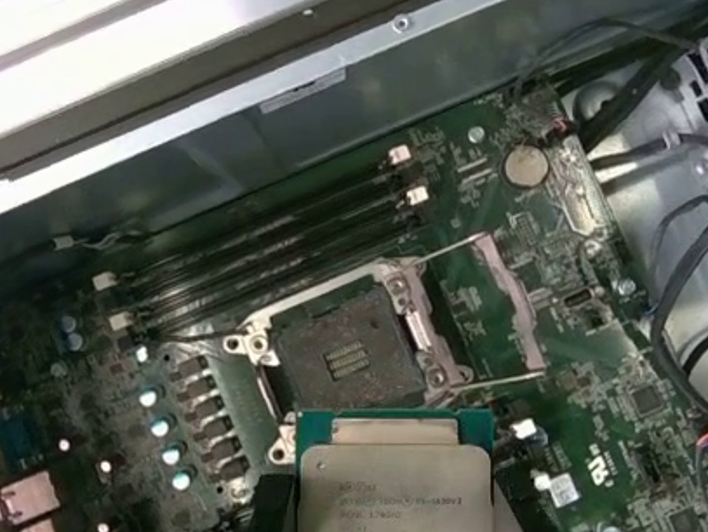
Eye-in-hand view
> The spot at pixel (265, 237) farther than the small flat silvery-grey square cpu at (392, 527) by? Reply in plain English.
Depth difference is 174mm.
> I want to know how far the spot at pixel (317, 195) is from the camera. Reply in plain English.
Estimated at 328mm.
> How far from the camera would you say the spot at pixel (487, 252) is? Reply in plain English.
Maybe 325mm.
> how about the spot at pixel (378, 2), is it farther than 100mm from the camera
yes
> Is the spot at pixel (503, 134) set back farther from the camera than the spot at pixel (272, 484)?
yes
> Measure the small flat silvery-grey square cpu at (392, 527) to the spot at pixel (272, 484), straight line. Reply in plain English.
roughly 28mm
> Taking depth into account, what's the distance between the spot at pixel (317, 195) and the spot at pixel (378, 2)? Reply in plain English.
Roughly 153mm.
